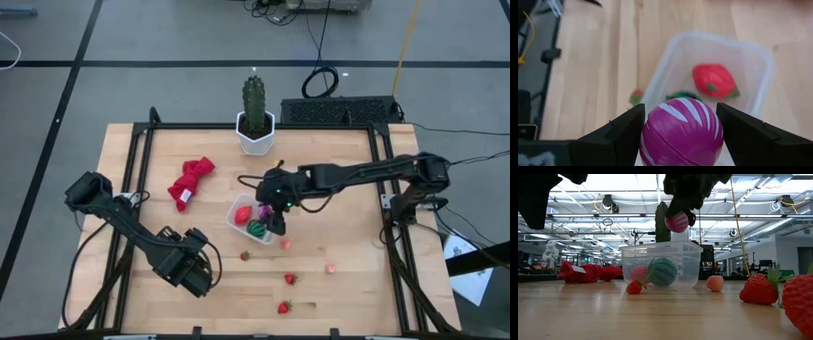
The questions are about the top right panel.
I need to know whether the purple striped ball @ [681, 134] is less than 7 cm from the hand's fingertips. Yes.
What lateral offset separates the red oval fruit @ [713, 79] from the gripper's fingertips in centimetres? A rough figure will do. 5 right
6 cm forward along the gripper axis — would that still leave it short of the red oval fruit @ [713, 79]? Yes.
